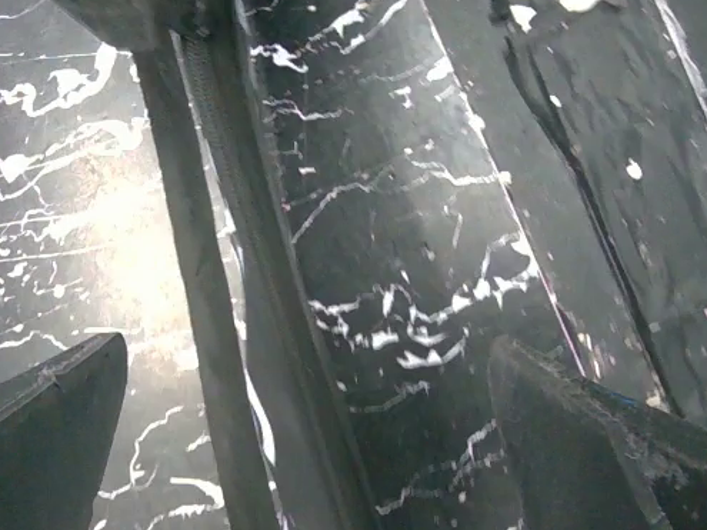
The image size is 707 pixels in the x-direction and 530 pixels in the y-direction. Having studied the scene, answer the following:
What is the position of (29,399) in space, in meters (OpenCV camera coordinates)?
(-0.053, 0.022, 0.098)

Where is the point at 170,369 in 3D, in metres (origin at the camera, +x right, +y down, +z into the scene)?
(-0.112, 0.064, 0.370)

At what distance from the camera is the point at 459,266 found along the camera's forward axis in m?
0.336

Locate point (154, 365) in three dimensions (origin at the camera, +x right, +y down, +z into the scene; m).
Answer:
(-0.122, 0.061, 0.372)

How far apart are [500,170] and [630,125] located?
67mm

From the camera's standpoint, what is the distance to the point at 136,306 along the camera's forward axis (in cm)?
37.3

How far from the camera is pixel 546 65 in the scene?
33.0cm

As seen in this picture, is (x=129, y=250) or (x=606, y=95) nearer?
(x=606, y=95)

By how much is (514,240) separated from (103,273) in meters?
0.245

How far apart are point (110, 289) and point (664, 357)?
0.316 metres

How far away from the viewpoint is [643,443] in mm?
87

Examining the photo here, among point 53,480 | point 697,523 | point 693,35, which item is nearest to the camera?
point 697,523

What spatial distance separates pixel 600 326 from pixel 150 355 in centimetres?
25.7

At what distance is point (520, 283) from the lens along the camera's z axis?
1.086 ft

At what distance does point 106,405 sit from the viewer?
13.5cm

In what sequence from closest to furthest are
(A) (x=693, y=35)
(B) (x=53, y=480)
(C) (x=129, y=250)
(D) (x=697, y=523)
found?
1. (D) (x=697, y=523)
2. (B) (x=53, y=480)
3. (A) (x=693, y=35)
4. (C) (x=129, y=250)

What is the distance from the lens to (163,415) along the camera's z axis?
1.219 ft

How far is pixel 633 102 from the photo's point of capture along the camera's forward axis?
322mm

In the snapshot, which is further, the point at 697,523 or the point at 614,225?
the point at 614,225

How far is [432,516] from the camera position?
13.44 inches

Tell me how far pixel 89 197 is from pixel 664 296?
332 millimetres

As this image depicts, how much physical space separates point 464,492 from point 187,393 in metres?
0.170

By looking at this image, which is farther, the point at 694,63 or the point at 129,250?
the point at 129,250
